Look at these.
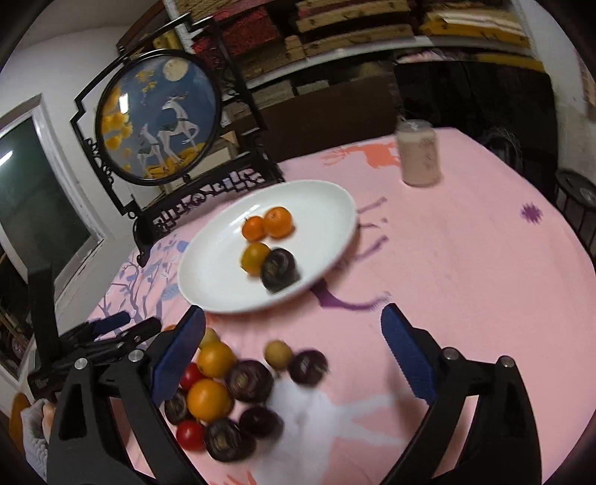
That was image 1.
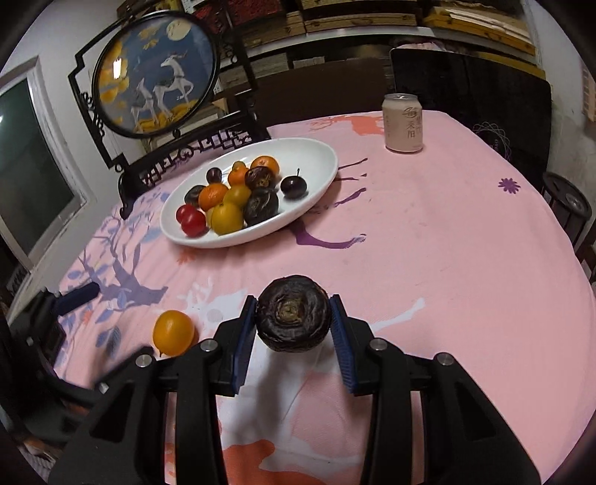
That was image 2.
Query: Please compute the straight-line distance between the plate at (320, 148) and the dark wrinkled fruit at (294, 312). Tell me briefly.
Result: 10.5 inches or so.
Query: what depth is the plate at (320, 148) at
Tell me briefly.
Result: Somewhere near 12.2 inches.
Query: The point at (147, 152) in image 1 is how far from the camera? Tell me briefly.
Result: Looks like 15.4 inches.
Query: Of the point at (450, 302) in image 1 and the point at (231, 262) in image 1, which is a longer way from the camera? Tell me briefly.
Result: The point at (231, 262) in image 1 is the farther one.
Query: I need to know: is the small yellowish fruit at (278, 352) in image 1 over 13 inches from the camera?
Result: No.
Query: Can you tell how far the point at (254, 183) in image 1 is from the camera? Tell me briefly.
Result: It's about 19.5 inches away.
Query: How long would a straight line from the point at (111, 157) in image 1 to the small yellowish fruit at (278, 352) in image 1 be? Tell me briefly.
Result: The distance is about 20.7 inches.
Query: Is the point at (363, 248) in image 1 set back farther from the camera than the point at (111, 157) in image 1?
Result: No.
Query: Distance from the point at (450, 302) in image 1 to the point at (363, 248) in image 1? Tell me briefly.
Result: About 4.5 inches, straight-line.
